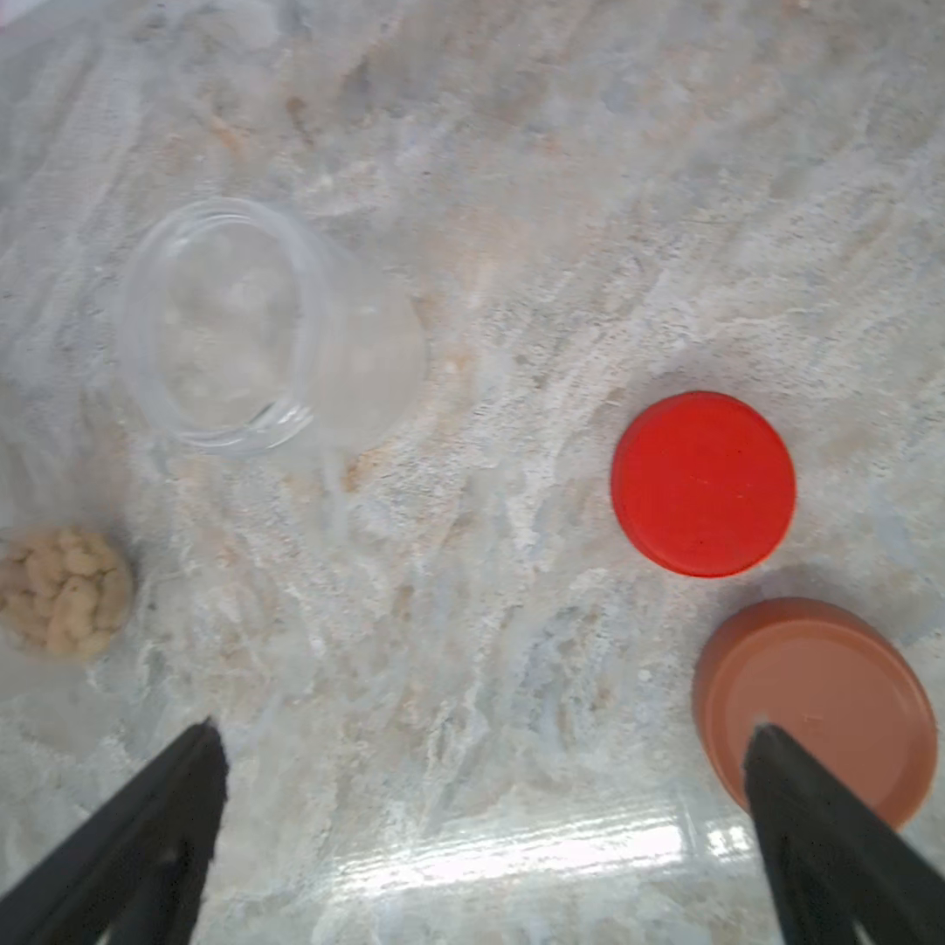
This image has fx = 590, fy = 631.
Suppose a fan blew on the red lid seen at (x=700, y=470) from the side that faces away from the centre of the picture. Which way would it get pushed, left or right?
Left
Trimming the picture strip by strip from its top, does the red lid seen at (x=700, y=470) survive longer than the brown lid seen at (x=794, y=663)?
No
